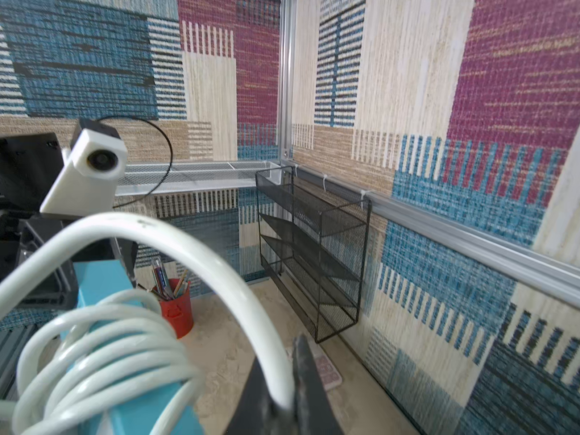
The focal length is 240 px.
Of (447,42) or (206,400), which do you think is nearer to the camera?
(447,42)

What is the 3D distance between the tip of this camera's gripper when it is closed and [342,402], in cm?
53.6

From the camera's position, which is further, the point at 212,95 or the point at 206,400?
the point at 212,95

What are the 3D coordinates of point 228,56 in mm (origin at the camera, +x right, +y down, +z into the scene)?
(-167, -411, 660)

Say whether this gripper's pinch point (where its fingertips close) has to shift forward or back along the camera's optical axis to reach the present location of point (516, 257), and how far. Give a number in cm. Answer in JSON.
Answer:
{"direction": "forward", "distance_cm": 20.9}

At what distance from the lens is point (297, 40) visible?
67.9 centimetres

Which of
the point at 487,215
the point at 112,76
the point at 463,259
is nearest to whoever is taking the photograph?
the point at 487,215

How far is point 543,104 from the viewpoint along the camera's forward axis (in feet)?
0.928

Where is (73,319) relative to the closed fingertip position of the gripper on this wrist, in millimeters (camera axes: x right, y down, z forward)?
(-98, -5, 16)

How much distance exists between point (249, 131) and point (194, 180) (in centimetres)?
22.2

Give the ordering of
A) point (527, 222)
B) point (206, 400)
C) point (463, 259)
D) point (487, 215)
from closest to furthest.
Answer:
point (527, 222) < point (487, 215) < point (463, 259) < point (206, 400)

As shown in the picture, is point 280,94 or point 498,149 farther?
point 280,94

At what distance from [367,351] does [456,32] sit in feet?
1.982

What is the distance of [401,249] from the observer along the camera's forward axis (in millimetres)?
491

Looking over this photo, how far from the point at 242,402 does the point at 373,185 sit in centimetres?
50.7

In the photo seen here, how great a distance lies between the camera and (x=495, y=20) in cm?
30.4

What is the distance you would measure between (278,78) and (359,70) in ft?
1.062

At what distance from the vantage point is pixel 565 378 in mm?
311

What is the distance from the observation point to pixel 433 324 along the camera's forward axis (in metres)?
0.455

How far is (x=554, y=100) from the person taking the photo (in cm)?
27.5

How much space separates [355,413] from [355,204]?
395 millimetres

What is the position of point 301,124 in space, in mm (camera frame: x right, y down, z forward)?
(32, -258, 730)

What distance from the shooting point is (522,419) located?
13.92 inches

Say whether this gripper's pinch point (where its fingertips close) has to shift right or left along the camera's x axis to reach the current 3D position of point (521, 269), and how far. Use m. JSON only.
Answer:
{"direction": "right", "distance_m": 0.278}

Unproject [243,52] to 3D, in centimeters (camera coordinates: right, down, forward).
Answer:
(-13.2, -42.9, 67.5)

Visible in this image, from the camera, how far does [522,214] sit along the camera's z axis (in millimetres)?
319

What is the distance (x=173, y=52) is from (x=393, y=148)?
568mm
